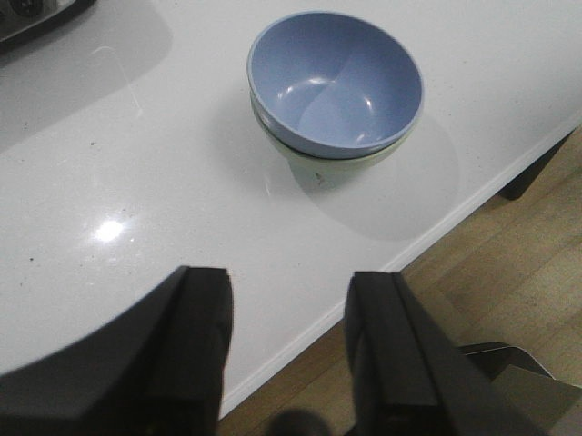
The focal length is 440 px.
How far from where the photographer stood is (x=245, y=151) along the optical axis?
39.6 cm

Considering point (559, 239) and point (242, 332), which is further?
point (559, 239)

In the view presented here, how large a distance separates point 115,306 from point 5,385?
28.8 centimetres

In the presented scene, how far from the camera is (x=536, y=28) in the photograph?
451mm

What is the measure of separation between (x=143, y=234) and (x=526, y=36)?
0.409 meters

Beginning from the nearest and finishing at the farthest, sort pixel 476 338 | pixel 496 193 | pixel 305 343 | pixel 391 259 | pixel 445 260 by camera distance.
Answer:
1. pixel 305 343
2. pixel 391 259
3. pixel 496 193
4. pixel 476 338
5. pixel 445 260

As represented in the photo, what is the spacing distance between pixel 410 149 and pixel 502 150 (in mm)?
77

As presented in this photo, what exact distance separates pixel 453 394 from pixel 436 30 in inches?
17.69

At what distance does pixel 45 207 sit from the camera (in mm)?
377

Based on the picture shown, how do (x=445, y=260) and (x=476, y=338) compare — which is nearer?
(x=476, y=338)

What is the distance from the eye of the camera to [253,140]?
15.80 inches

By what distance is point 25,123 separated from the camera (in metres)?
0.418

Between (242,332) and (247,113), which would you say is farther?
(247,113)

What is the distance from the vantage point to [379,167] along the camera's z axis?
1.259ft

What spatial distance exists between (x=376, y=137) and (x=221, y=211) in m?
0.143

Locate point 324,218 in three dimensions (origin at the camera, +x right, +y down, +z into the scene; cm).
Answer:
(2.6, 1.7, 36.3)

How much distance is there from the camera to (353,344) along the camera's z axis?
10.3cm

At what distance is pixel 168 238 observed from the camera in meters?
0.360

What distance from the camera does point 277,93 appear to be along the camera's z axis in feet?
1.274

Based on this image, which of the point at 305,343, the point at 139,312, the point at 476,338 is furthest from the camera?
the point at 476,338

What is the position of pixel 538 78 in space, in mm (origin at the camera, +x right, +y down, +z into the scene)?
(231, -112, 421)

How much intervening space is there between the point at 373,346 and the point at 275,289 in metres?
0.257

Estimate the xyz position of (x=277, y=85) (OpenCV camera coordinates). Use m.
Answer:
(-0.012, -0.097, 0.387)
